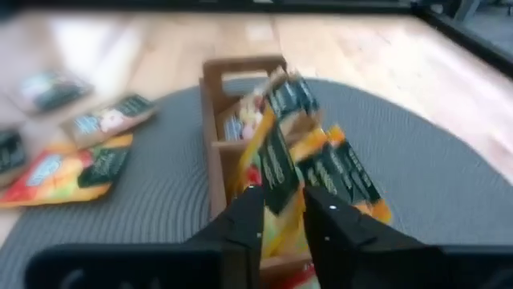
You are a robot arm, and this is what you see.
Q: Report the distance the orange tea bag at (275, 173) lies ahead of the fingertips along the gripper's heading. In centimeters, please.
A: 2.2 centimetres.
